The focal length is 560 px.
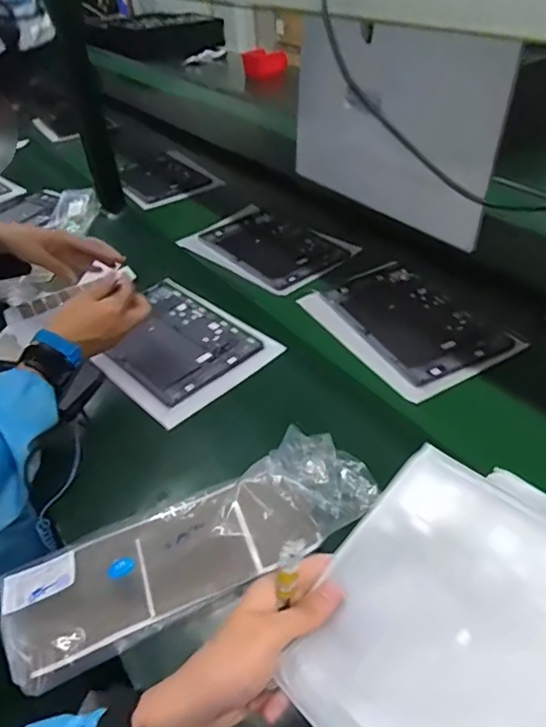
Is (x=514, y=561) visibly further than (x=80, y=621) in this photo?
No

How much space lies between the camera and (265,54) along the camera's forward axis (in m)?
1.950

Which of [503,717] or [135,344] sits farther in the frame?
[135,344]

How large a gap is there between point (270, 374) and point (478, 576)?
43.5 centimetres

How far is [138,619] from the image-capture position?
509 mm

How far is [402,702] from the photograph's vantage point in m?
0.328

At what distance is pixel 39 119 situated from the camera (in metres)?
1.514

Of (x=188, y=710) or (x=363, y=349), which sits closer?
(x=188, y=710)

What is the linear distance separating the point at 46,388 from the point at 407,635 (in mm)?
463

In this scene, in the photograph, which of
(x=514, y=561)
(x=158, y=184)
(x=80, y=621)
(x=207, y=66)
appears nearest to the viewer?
(x=514, y=561)

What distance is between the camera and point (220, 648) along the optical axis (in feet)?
1.137

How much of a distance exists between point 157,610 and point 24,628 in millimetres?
123

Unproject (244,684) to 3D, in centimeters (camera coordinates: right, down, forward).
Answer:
(-1.7, 19.4, 33.7)

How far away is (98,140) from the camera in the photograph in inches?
43.26

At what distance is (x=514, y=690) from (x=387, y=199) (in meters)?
0.779

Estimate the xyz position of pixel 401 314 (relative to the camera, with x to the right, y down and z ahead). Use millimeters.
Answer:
(192, -74, 837)

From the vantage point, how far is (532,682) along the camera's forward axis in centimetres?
31.6

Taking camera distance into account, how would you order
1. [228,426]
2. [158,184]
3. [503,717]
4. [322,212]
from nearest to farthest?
[503,717], [228,426], [158,184], [322,212]

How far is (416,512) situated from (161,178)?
102.6 centimetres

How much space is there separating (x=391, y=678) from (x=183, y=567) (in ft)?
0.795

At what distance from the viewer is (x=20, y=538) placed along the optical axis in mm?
761

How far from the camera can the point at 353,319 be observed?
0.830m

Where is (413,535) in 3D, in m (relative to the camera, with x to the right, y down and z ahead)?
(0.094, 0.116, 0.374)
